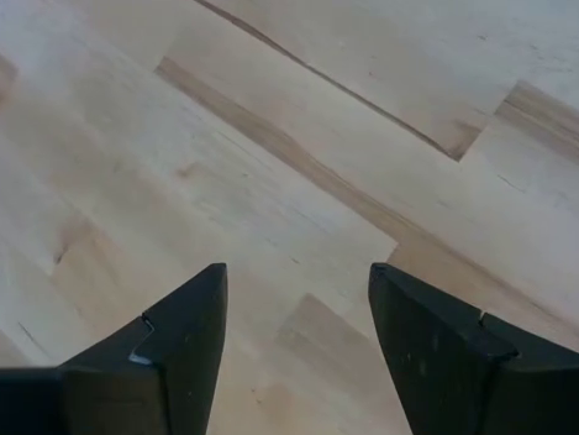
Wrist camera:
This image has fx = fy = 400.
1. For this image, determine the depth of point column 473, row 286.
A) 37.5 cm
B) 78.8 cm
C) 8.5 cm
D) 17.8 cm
D
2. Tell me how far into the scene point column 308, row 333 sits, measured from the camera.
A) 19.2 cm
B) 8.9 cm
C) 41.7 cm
A
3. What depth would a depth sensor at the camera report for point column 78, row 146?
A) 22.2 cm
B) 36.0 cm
A
